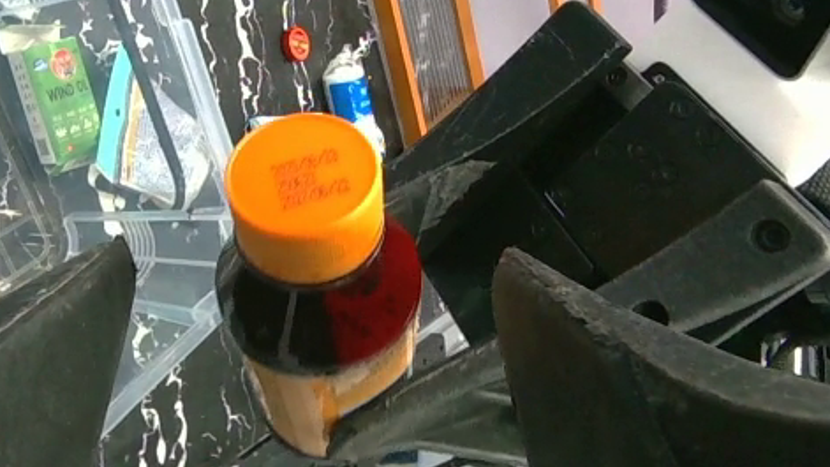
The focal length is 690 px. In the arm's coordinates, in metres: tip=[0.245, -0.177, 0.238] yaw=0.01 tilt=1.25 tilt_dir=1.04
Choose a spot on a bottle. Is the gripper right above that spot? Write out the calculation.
Bottle: pixel (319, 274)
Where the gripper would land: (308, 256)
Error right in the image ≈ -0.020 m
Error up in the image ≈ -0.002 m
Image right, in the arm's axes = (cos(yaw), sin(yaw)) = (cos(0.01), sin(0.01)) = (1.000, 0.010)
Image up, in the arm's axes = (-sin(yaw), cos(yaw)) = (-0.010, 1.000)
Move = error right · image right + error up · image up = -0.020 · (1.000, 0.010) + (-0.002) · (-0.010, 1.000) = (-0.020, -0.002) m
Goal = tip + move = (0.245, -0.177) + (-0.020, -0.002) = (0.225, -0.179) m
Distance to move = √((-0.020)² + (-0.002)²) = 0.02010 m
Lined up (within 0.02 m)? 0.02010 ≥ 0.02, so no
